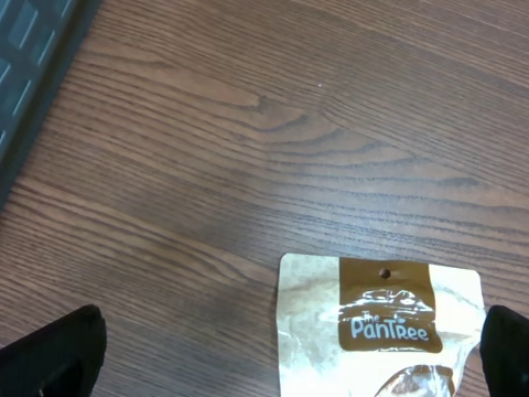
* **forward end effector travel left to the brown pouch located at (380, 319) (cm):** 11.4
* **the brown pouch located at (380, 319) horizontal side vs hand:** right
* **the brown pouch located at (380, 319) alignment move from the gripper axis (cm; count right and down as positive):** (6.5, 11.0)
